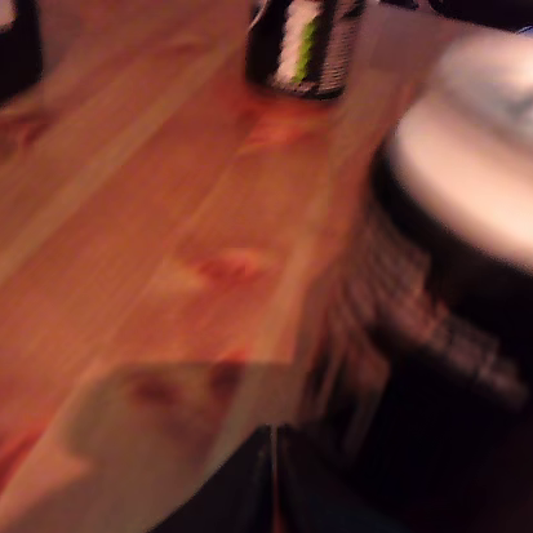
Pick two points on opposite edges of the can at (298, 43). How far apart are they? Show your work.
Actual size ≈ 6.2 cm
Edge pixels: (248, 37), (353, 51)
Apparent size = √((353 − 248)² + (51 − 37)²) = 106 px
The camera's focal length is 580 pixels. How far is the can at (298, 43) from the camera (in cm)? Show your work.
Depth = focal length × actual size ÷ apparent size = 580 × 6.2 ÷ 106 = 33.9 cm
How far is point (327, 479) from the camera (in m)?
0.102
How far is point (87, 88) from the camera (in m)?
0.339
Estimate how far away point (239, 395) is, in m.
0.185
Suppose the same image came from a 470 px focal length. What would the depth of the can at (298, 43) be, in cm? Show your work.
Depth = focal length × actual size ÷ apparent size = 470 × 6.2 ÷ 106 = 27.5 cm
